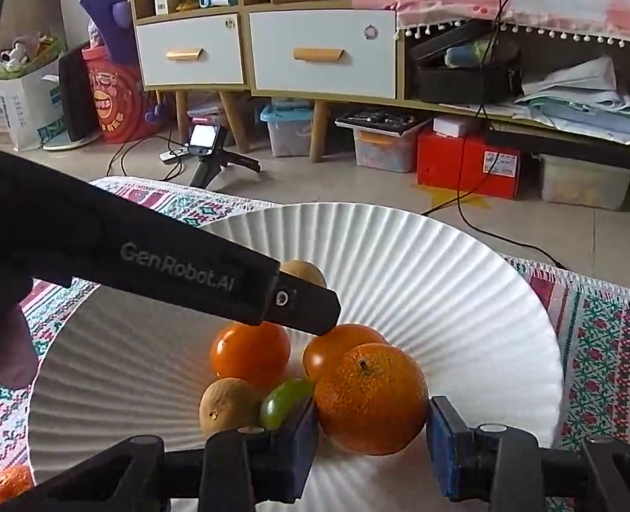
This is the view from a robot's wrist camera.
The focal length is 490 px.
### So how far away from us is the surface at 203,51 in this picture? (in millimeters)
1156 mm

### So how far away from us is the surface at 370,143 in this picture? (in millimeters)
1123 mm

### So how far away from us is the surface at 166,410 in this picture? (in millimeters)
194 mm

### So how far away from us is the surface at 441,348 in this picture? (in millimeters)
194 mm

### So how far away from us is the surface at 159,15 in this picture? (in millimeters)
1165 mm

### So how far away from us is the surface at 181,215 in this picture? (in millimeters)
358 mm

